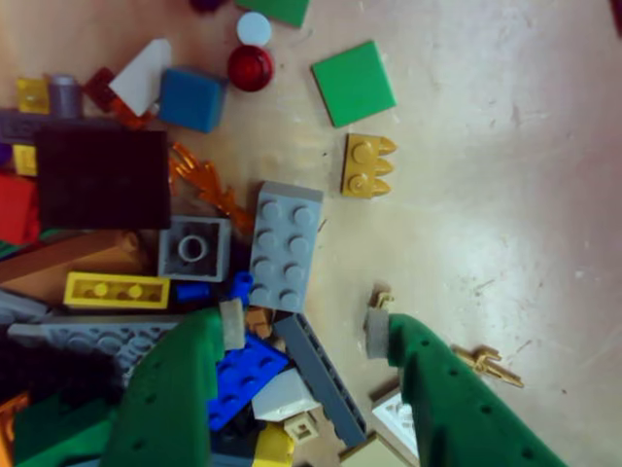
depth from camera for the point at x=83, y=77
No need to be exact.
about 14 centimeters

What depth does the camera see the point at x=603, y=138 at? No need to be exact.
about 14 centimeters

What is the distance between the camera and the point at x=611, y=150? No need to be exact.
about 14 centimeters

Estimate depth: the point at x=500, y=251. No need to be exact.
about 16 centimeters

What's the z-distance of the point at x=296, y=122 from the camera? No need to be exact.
about 14 centimeters

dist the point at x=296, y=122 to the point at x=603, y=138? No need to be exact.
about 13 centimeters

